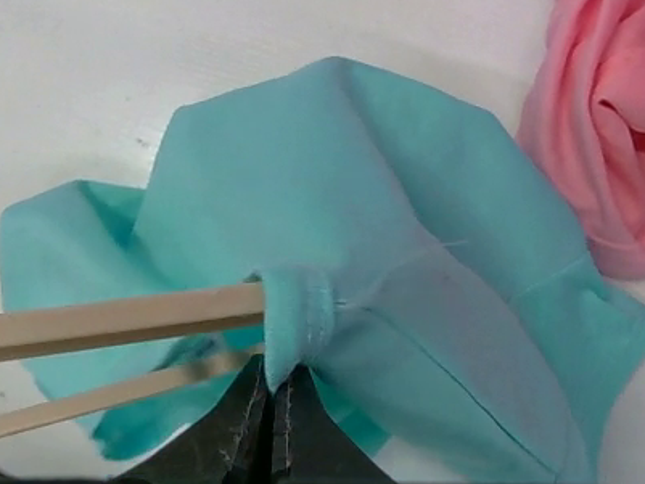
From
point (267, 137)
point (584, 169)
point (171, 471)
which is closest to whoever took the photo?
point (171, 471)

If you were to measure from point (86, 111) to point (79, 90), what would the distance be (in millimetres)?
16

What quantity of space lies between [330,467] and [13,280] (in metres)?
0.312

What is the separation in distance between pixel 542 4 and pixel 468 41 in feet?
0.145

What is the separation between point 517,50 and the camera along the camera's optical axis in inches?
14.46

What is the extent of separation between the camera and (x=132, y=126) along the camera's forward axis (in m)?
0.414

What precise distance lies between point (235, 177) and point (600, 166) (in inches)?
6.72

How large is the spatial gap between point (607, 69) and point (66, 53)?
336 mm

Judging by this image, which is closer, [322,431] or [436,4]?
[322,431]

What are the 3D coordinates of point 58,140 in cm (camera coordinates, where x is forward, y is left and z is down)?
(42.5, 17.8, -6.8)

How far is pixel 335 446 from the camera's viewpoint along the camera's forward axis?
0.087 metres

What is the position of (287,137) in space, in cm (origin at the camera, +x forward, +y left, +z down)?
(27.3, 1.5, -4.4)

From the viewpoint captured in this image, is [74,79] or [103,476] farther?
[74,79]

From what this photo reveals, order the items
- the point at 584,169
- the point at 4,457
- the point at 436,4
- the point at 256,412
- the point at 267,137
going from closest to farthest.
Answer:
the point at 256,412 < the point at 267,137 < the point at 584,169 < the point at 436,4 < the point at 4,457

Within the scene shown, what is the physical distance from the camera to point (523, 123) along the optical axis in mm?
346

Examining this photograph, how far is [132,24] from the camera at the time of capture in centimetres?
42.3

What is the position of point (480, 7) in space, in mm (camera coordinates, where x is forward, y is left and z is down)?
(375, -90, -134)

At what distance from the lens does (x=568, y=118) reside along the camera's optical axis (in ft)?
1.046

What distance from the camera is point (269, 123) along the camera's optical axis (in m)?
0.285

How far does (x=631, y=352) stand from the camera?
12.17 inches

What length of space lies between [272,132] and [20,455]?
11.47 inches

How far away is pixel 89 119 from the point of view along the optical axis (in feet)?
1.384

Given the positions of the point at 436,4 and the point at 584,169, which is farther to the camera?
the point at 436,4
